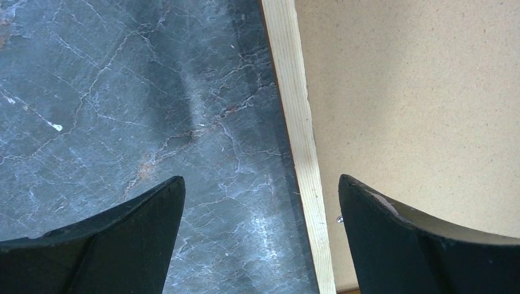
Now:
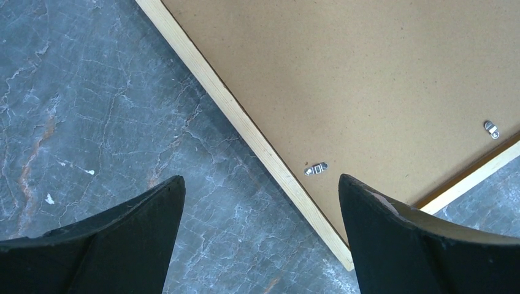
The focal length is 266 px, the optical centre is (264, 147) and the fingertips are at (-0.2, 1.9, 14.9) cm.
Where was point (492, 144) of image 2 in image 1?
out of view
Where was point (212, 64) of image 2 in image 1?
[307, 59]
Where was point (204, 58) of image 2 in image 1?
[301, 46]
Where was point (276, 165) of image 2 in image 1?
[316, 208]
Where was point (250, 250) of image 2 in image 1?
[233, 265]
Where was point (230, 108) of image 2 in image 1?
[300, 127]
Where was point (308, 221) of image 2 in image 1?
[313, 261]
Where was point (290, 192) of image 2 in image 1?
[314, 237]
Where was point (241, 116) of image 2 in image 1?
[308, 143]
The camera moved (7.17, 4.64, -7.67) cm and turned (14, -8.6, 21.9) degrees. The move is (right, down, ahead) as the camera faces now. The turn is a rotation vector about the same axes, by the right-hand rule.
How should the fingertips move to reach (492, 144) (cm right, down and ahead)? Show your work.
In image 1: out of view, so can't triangulate
Depth by eye ≈ 26.6 cm
Right of the camera ≈ 23.1 cm
Down from the camera ≈ -0.3 cm
From the fingertips = (right, down, depth) − fingertips = (23.1, -0.3, 26.6) − (-0.2, 1.9, 14.9) = (23.3, -2.2, 11.7) cm
If I closed now, would that point be between the fingertips? no
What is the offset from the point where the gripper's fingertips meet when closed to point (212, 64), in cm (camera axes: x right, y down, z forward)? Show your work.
In image 1: (307, 59)
Lens distortion: small
With the camera's turn undone = (307, 59) rotated by (-14, 8.6, -21.9) degrees = (321, 108)
Shift in x = 321 − 212 = 109 px
Pixels from centre = 321 − 264 = 57 px
Depth = (focal length × move right − pixels from centre × move ahead) / shift = (266 × 7.17 − 57 × (-7.67)) / 109 = (1907.22 − (-437.19)) / 109 = 2344.41 / 109 = 21.5 cm
Right of the camera = (x − centre x) × depth / focal length = (212 − 264) × 21.5 / 266 = -4.2 cm
Down from the camera = (y − centre y) × depth / focal length = (64 − 147) × 21.5 / 266 = -6.7 cm
From the fingertips = (right, down, depth) − fingertips = (-4.2, -6.7, 21.5) − (-0.2, 1.9, 14.9) = (-4.0, -8.6, 6.6) cm
If I closed now, would that point be between the fingertips? no
